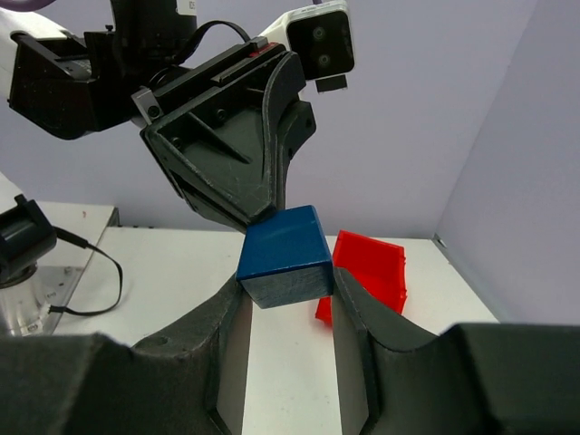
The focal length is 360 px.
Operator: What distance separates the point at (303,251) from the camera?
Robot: 12.2 cm
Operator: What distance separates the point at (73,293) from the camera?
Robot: 49.9 cm
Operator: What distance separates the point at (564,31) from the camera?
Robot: 56.0 cm
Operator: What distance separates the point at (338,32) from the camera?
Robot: 22.9 cm
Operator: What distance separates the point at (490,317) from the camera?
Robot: 60.3 cm
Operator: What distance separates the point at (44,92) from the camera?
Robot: 22.8 cm
